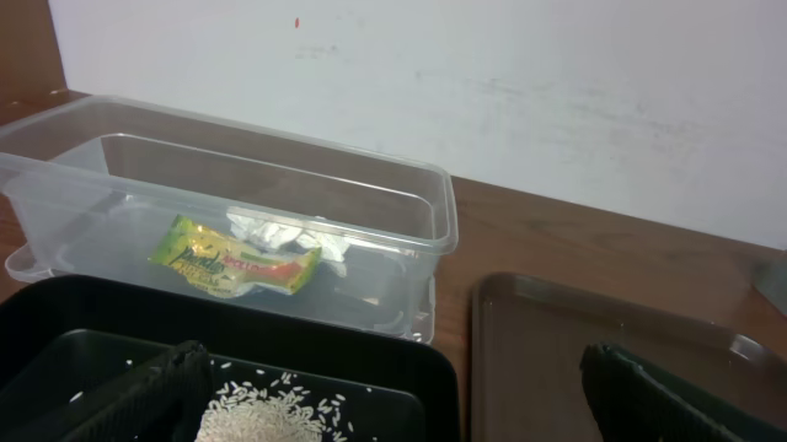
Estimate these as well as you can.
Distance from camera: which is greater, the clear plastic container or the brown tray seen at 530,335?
brown tray
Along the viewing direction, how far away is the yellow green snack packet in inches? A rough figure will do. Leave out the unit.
11
